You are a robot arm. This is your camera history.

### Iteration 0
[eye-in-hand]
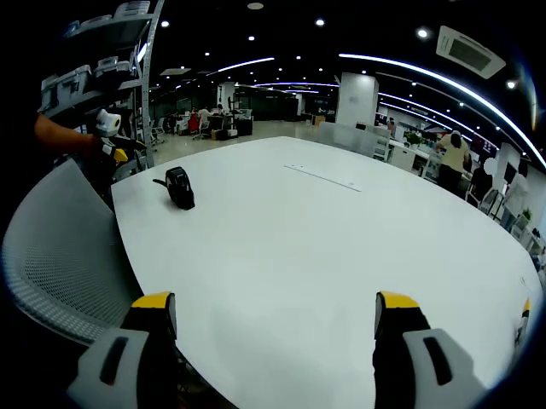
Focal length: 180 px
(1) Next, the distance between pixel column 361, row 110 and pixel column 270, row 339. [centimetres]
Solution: 682.6 cm
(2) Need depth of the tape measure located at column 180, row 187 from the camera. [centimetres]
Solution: 36.7 cm
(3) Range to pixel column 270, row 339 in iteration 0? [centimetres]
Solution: 17.3 cm

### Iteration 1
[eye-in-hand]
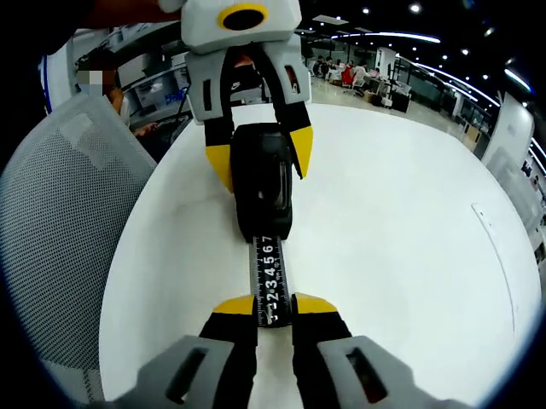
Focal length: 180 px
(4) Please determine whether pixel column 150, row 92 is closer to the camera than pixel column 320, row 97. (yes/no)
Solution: yes
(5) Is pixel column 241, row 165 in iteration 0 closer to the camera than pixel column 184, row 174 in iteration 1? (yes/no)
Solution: no
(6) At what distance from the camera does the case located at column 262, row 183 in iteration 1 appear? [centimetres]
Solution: 12.5 cm
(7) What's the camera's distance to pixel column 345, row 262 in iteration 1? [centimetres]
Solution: 14.7 cm
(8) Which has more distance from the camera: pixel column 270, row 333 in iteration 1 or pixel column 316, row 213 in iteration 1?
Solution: pixel column 316, row 213 in iteration 1
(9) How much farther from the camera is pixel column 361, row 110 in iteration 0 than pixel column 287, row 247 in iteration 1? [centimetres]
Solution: 493.3 cm
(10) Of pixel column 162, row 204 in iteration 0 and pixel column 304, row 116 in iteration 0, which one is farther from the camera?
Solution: pixel column 304, row 116 in iteration 0
